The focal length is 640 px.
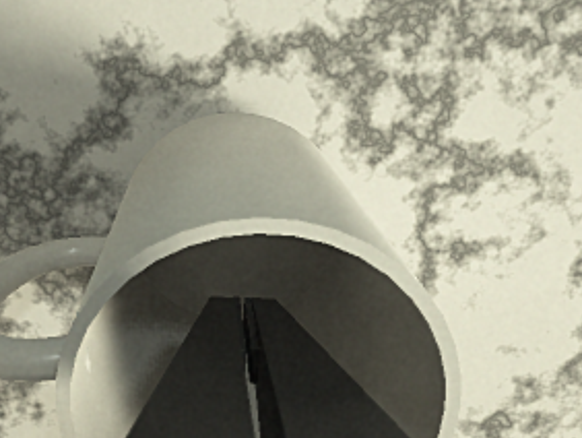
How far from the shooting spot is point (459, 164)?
0.237 metres

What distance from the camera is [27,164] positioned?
216 millimetres

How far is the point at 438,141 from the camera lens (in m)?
0.233

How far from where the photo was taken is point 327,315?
21.6 cm

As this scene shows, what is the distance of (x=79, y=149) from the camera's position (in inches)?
8.55

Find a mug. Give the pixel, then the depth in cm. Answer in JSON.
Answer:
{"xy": [162, 302], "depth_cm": 22.8}

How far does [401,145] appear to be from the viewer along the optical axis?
9.14 inches

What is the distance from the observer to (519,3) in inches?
8.73

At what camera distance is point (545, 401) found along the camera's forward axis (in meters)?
0.275
